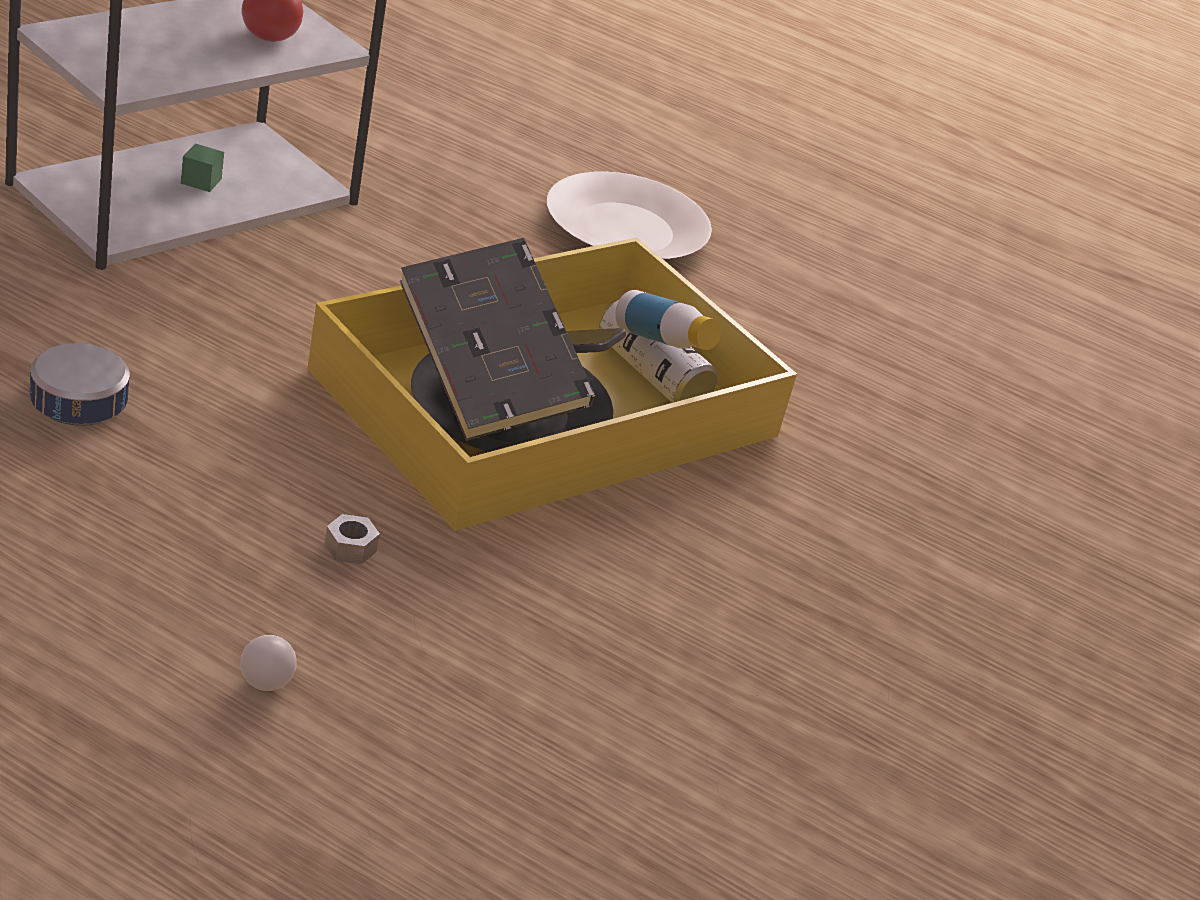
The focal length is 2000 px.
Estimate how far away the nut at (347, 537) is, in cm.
164.7
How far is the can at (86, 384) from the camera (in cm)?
169.4
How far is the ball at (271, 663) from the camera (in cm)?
150.0
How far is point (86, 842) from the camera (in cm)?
138.3
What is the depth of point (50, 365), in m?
1.758
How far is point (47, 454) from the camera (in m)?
1.714
